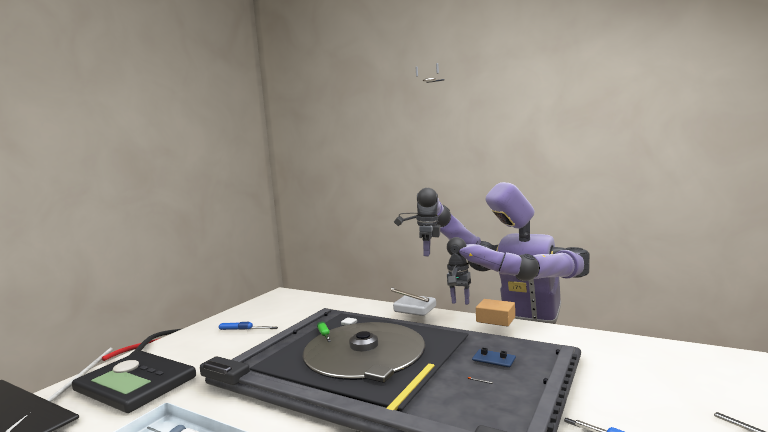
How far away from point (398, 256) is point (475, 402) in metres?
2.368

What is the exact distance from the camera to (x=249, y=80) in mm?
3631

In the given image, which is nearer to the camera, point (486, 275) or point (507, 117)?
point (507, 117)

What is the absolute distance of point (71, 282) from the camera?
2.543 metres

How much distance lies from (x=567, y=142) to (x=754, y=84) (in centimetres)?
87.4

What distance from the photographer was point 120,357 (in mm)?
1422

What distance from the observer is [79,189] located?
8.426 ft

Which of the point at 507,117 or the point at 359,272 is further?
the point at 359,272

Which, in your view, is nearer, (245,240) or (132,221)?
(132,221)

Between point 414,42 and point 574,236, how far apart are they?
1.608 metres

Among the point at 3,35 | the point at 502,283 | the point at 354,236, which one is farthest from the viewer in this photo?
the point at 354,236

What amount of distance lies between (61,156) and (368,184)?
1878 mm

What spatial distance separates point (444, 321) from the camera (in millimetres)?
1534

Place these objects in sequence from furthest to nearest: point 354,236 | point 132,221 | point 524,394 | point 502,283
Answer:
point 354,236 → point 132,221 → point 502,283 → point 524,394

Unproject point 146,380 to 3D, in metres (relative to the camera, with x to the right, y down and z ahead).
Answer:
(-0.616, 0.427, 1.181)

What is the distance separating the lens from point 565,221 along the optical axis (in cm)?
273.2

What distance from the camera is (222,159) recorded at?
3.419 meters

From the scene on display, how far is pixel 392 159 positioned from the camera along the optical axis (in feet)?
10.671

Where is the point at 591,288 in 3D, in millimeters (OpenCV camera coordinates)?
(1239, 433, 2721)

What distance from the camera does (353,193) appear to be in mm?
3471

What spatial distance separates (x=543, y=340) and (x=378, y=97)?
2.293m

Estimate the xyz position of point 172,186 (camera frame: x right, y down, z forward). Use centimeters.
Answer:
(-142.4, -19.9, 306.7)

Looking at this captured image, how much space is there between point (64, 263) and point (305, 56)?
2117 mm
